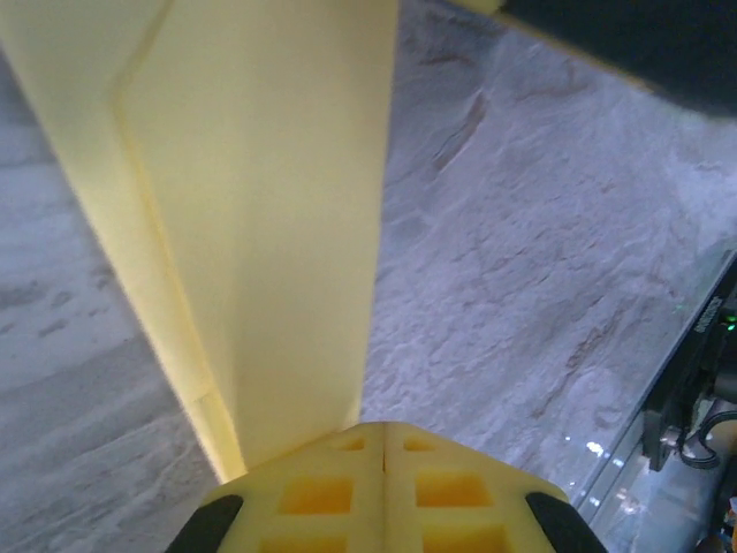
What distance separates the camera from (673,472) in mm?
374

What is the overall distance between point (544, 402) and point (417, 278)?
0.324ft

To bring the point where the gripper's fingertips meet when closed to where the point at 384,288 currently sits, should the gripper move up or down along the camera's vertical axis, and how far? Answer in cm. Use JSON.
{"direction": "up", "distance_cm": 3.2}

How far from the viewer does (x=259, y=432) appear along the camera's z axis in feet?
0.273

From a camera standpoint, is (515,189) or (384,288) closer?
(384,288)

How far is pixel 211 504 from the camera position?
6.2 centimetres

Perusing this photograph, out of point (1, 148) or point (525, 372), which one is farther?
point (525, 372)

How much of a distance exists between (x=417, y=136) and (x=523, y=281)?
0.218ft

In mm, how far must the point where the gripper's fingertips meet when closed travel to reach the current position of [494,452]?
79

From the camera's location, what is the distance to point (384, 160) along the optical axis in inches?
3.63

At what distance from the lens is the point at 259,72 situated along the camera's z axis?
2.67 inches

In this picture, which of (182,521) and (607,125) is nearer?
(182,521)

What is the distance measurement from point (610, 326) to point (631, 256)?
33 millimetres

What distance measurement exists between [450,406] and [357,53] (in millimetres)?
95

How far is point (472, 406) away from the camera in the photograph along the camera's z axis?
0.456 feet

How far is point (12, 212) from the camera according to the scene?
0.055 m

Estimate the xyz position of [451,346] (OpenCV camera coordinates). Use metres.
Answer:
(0.021, 0.019, 0.124)

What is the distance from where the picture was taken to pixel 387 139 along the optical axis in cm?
9.2

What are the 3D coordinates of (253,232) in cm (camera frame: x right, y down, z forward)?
(-1.9, -0.7, 7.3)

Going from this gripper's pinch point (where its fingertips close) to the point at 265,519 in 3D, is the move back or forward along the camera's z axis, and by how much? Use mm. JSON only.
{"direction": "back", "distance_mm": 34}

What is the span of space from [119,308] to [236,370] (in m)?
0.021

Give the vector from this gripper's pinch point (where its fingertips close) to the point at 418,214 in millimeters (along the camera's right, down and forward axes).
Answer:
(9, -49, 11)

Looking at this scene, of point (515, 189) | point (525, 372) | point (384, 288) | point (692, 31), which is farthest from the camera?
point (525, 372)

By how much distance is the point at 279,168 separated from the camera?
0.241ft

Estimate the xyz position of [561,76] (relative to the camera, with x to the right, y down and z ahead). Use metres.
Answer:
(0.055, -0.059, 0.131)

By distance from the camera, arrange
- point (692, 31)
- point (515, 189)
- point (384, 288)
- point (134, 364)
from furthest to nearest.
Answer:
1. point (515, 189)
2. point (384, 288)
3. point (134, 364)
4. point (692, 31)

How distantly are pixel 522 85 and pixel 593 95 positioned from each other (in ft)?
0.140
